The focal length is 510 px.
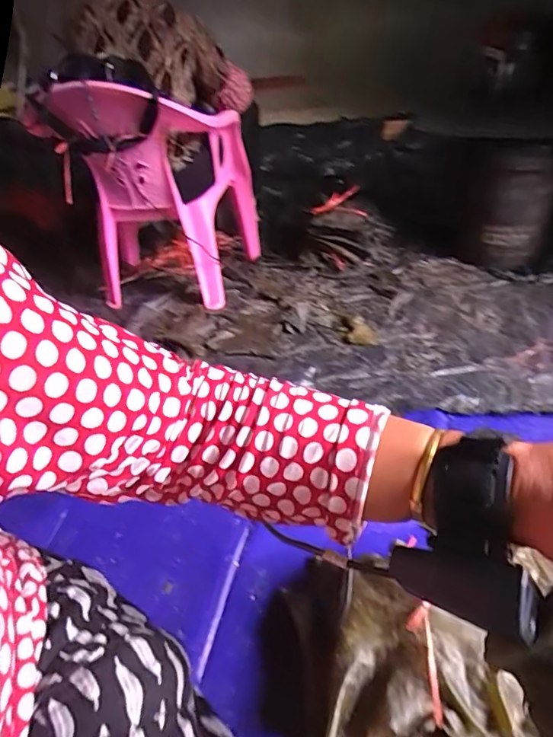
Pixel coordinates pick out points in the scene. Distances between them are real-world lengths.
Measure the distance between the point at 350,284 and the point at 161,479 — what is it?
1.298 metres

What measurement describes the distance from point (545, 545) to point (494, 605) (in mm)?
38

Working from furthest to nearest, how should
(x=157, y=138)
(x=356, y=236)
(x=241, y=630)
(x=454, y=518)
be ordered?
(x=356, y=236) → (x=157, y=138) → (x=241, y=630) → (x=454, y=518)

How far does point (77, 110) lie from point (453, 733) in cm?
132.3

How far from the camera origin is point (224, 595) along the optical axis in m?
0.814

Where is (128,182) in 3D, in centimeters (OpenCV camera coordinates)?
(-38.6, -48.5, 133.2)

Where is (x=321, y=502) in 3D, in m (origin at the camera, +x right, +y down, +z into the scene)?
(0.026, 0.077, 0.293)

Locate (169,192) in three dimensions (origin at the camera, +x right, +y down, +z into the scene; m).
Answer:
(-0.283, -0.466, 1.352)

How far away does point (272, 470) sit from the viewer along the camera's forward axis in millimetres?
296

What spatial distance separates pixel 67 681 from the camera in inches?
12.21

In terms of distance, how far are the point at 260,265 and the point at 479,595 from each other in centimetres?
153.8

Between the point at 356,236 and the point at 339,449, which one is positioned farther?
the point at 356,236

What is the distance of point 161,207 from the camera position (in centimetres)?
137.3

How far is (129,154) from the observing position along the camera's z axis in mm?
1272

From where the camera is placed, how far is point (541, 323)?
1314 millimetres

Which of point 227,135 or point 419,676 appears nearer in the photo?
point 419,676

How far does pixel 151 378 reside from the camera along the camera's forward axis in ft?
0.947

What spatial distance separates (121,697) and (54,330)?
22.3 centimetres

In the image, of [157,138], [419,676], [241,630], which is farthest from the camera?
[157,138]

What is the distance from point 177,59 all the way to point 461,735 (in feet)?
4.784

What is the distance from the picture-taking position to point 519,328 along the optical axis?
1.321 metres

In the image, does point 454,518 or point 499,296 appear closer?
point 454,518

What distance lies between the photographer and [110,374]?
26.2 centimetres
